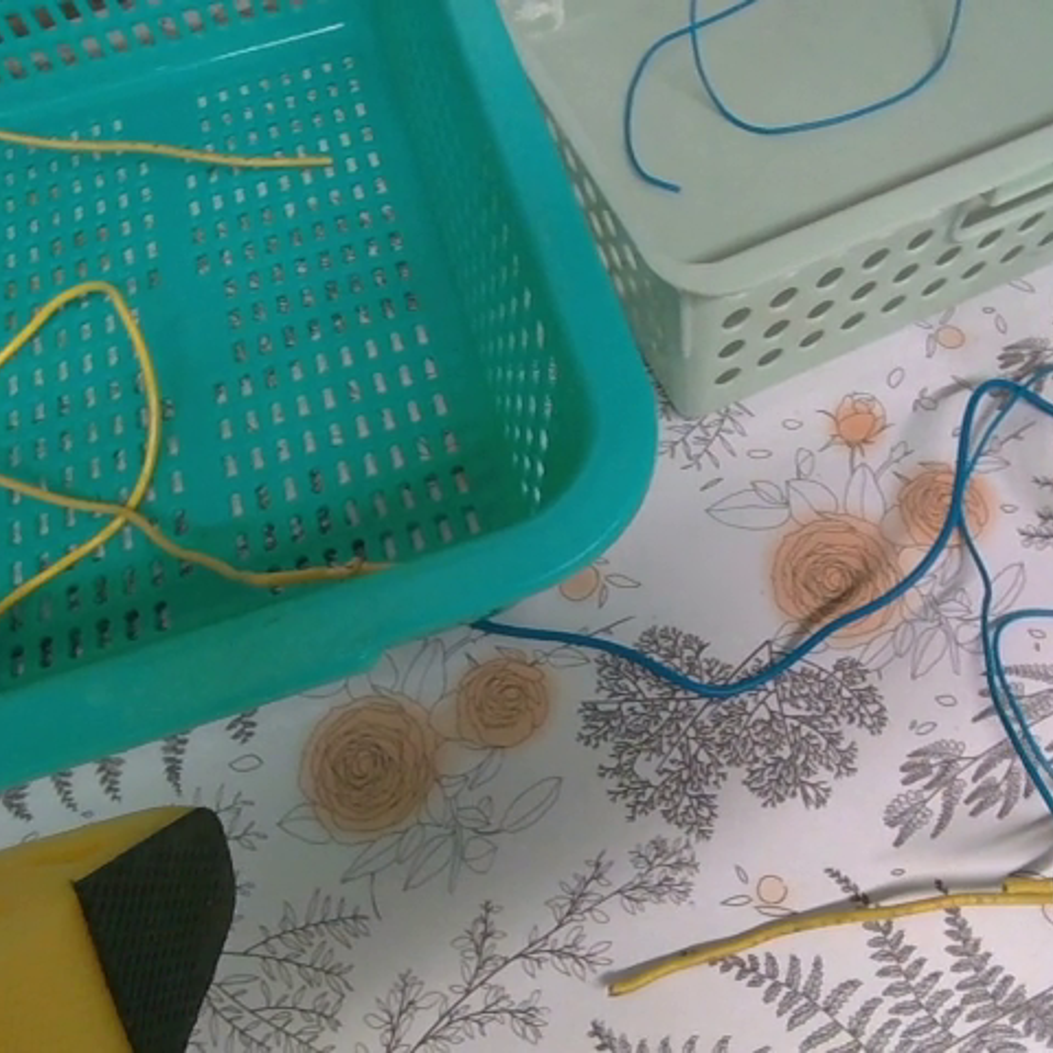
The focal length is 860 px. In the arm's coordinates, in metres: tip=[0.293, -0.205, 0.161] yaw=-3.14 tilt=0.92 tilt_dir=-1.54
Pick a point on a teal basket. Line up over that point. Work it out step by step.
Teal basket: pixel (402, 374)
Going straight down, the gripper lands at: (661, 907)
Gap right in the picture ≈ -0.085 m
Gap up in the picture ≈ 0.170 m
Picture right, in the arm's axes = (cos(yaw), sin(yaw)) = (cos(-3.14), sin(-3.14)) = (-1.000, -0.002)
Picture up, in the arm's axes = (-sin(yaw), cos(yaw)) = (0.002, -1.000)
Move = gap right × picture right + gap up × picture up = -0.085 × (-1.000, -0.002) + 0.170 × (0.002, -1.000) = (0.085, -0.170) m
Target = tip + move = (0.293, -0.205) + (0.085, -0.170) = (0.378, -0.375) m
Distance to move = √(0.085² + (-0.170)²) = 0.190 m
Lined up to begin with (within 0.02 m)? 0.190 ≥ 0.02, so no
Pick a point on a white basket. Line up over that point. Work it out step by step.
White basket: pixel (782, 213)
Going straight down, the gripper lands at: (661, 907)
Gap right in the picture ≈ 0.050 m
Gap up in the picture ≈ 0.233 m
Picture right, in the arm's axes = (cos(yaw), sin(yaw)) = (cos(-3.14), sin(-3.14)) = (-1.000, -0.002)
Picture up, in the arm's axes = (-sin(yaw), cos(yaw)) = (0.002, -1.000)
Move = gap right × picture right + gap up × picture up = 0.050 × (-1.000, -0.002) + 0.233 × (0.002, -1.000) = (-0.050, -0.233) m
Target = tip + move = (0.293, -0.205) + (-0.050, -0.233) = (0.243, -0.438) m
Distance to move = √((-0.050)² + (-0.233)²) = 0.238 m
Lined up to begin with (within 0.02 m)? 0.238 ≥ 0.02, so no
